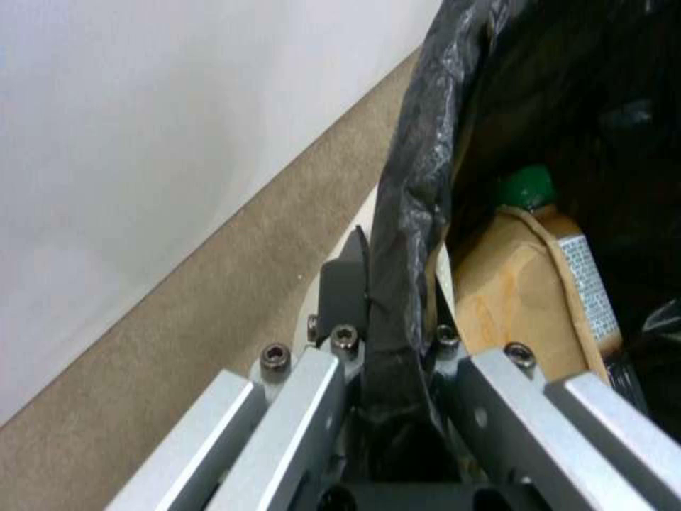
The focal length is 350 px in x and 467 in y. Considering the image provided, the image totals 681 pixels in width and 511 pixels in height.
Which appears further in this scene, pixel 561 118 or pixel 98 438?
pixel 98 438

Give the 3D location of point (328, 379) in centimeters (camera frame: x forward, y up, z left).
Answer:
(8.1, -2.2, 0.2)

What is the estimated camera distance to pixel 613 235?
0.675ft

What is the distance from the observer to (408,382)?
8.3 centimetres

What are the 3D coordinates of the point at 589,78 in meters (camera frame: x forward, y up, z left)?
(0.167, 0.063, -0.121)

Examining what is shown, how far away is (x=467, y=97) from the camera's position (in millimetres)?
115

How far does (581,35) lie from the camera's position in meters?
0.15

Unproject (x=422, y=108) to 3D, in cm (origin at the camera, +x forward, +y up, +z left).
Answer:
(10.8, 3.3, -2.6)

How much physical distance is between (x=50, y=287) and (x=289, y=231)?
0.31 m

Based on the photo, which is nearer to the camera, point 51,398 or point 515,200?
point 515,200

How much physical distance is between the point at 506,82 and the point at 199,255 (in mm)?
472

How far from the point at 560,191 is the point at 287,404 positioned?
0.21 m

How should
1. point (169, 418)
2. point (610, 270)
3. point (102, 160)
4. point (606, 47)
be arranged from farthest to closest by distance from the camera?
point (169, 418), point (102, 160), point (610, 270), point (606, 47)

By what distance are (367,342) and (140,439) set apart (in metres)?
0.46

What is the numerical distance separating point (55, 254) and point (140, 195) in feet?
0.30

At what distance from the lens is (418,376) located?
0.271 ft

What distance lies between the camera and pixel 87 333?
441 mm

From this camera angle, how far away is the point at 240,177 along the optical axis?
0.52 meters

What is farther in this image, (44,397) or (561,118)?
(44,397)

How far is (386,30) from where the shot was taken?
2.009 feet

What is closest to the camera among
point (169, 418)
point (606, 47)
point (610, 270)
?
point (606, 47)

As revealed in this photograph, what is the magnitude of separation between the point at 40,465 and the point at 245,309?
27.1 cm

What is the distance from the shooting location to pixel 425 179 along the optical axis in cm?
9.7
